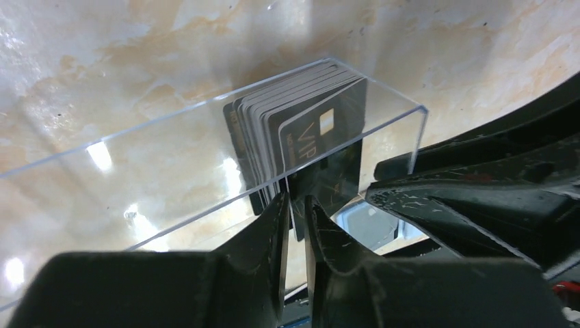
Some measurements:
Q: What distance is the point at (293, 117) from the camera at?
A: 0.128m
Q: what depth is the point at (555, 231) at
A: 0.113m
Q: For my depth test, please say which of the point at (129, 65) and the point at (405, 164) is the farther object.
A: The point at (405, 164)
